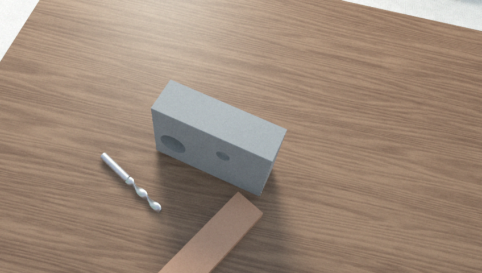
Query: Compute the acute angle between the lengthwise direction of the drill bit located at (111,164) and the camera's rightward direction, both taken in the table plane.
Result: 42°
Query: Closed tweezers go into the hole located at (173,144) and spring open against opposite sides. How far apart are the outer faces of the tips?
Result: 28 millimeters
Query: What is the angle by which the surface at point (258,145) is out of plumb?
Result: 90°
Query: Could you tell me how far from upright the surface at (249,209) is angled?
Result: 90°
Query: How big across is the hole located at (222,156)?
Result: 14 millimeters
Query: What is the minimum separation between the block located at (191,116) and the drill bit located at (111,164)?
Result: 40 millimeters
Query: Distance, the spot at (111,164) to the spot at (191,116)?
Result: 107 millimeters
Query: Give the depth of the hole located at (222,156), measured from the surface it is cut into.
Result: 5 millimeters
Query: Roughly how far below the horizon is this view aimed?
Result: 59°
